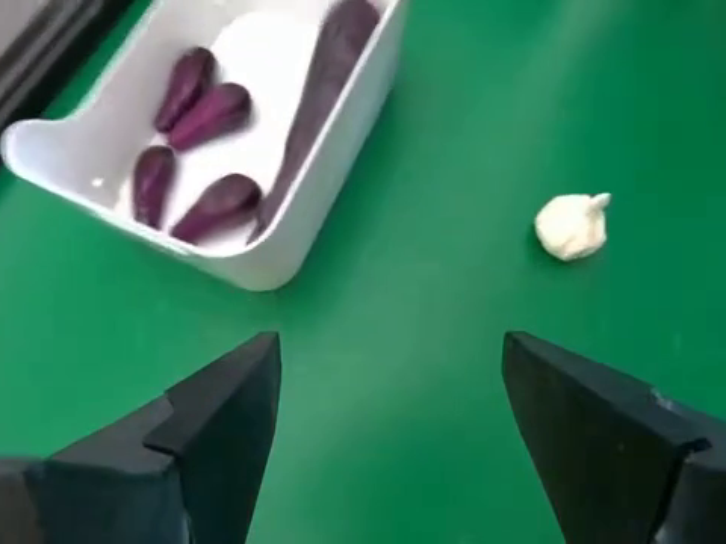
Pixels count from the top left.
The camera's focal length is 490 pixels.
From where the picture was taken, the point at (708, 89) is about 30.7 centimeters away.
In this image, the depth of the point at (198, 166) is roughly 29.9 centimeters.
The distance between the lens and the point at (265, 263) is 22.7 centimeters.
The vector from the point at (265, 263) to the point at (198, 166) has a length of 11.0 centimeters.
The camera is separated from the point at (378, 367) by 25.9 centimeters.
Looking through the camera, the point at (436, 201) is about 28.9 centimeters away.
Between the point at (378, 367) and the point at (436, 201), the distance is 10.3 centimeters.
